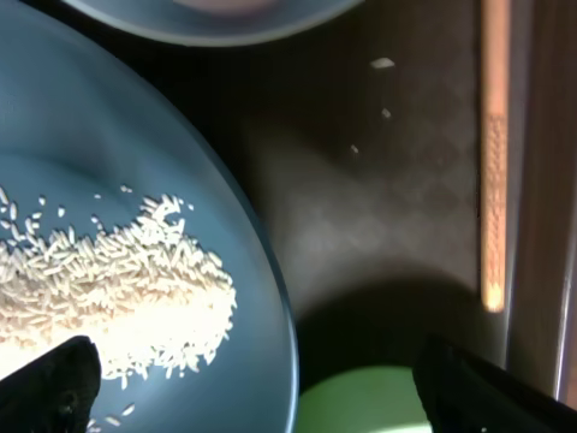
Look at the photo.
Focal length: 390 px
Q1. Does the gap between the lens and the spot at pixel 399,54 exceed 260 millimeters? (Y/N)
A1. N

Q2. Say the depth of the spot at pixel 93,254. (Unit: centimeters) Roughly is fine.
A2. Its depth is about 13 centimeters.

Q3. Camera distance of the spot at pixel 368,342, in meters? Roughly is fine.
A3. 0.16 meters, roughly.

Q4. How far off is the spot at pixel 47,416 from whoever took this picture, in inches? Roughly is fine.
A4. Its depth is about 3 inches.

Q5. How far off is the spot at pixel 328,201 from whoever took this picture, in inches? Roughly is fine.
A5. The spot at pixel 328,201 sits about 6 inches away.

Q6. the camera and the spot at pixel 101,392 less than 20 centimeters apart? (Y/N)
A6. Y

